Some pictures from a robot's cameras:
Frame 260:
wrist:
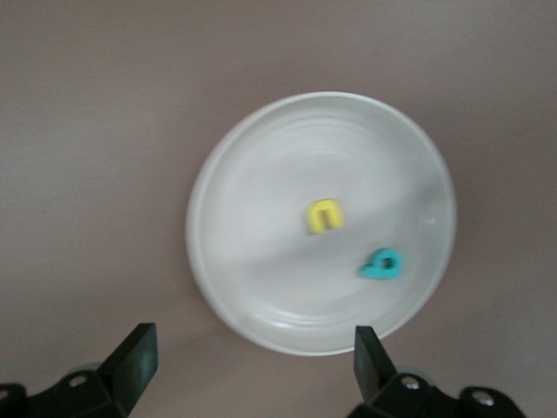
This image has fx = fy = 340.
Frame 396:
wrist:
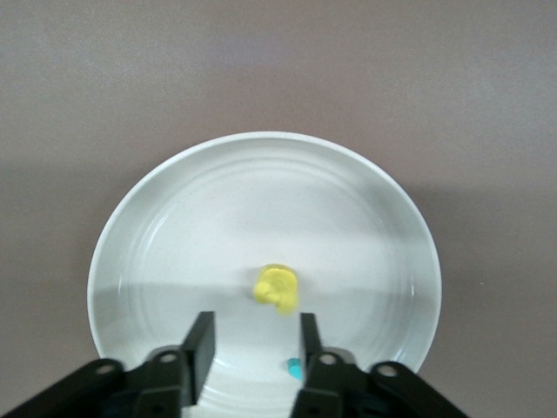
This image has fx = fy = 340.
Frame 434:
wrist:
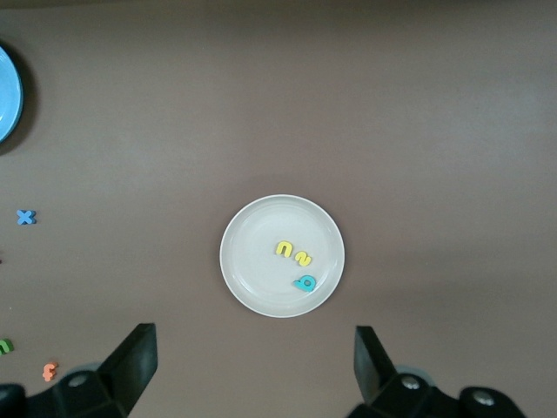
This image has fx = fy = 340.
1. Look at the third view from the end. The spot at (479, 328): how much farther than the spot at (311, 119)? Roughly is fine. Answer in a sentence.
Taking the spot at (311, 119) as the reference, the spot at (479, 328) is farther away by 0.06 metres.
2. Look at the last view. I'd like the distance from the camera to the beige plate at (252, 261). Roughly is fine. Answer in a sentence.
The estimated depth of the beige plate at (252, 261) from the camera is 0.56 metres.
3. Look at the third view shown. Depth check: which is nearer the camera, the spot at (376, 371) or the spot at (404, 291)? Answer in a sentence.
Looking at the spot at (376, 371) and the spot at (404, 291), what sits nearer the lens is the spot at (376, 371).
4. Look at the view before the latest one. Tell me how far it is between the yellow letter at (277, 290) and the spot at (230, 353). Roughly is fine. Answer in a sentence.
The distance separating the yellow letter at (277, 290) and the spot at (230, 353) is roughly 0.06 metres.
